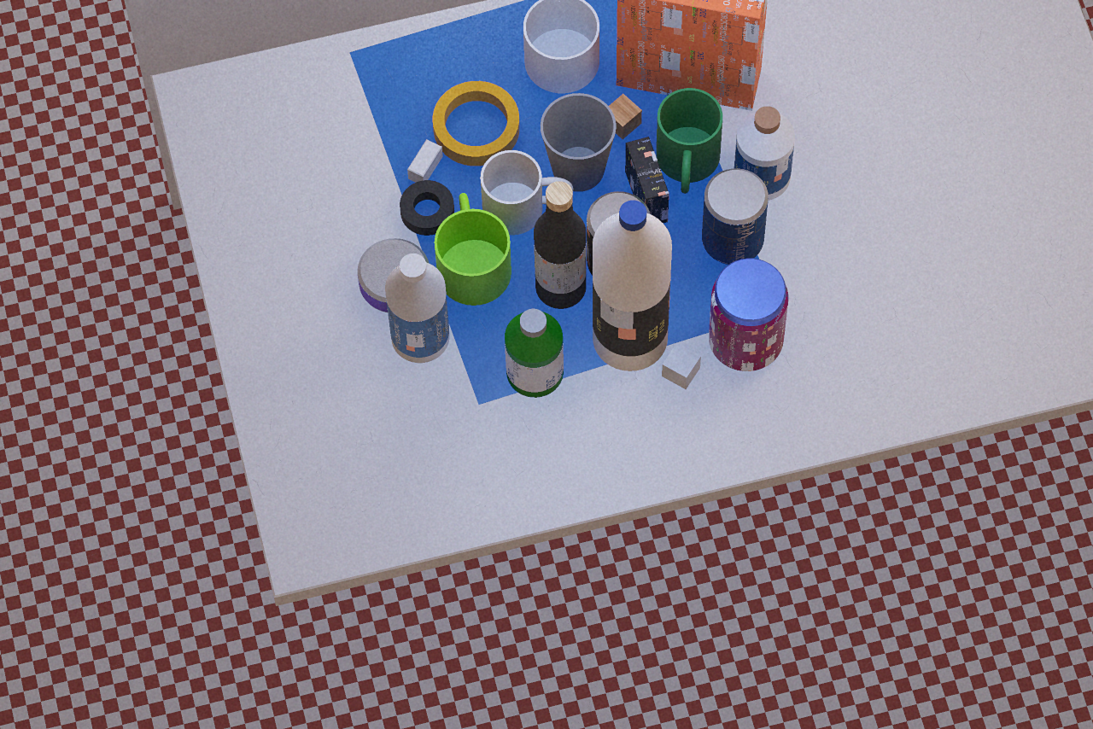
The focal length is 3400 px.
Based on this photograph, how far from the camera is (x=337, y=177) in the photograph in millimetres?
4070

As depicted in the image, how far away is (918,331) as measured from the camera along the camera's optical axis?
3973 millimetres

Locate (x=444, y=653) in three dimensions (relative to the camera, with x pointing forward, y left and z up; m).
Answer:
(4.522, 0.136, -0.384)

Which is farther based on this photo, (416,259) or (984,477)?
(984,477)

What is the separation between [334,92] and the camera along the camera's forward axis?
13.520ft

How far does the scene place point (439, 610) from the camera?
4.55m

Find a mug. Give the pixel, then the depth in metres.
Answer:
[473,255], 4.018 metres

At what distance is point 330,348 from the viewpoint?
3.97m

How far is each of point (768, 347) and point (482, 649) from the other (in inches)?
31.90

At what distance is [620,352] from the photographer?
3.91 meters

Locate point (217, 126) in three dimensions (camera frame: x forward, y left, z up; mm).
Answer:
(4103, 397, 287)

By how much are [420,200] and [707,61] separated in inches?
14.91

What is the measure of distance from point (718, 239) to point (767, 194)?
8.1cm

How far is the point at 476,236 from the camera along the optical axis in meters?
4.02

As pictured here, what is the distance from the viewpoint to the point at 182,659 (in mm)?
4523

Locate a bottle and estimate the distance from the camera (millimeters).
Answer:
(534, 353), 3852 millimeters

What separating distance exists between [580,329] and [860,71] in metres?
0.49

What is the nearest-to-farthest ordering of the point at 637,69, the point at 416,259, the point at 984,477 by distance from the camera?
the point at 416,259
the point at 637,69
the point at 984,477
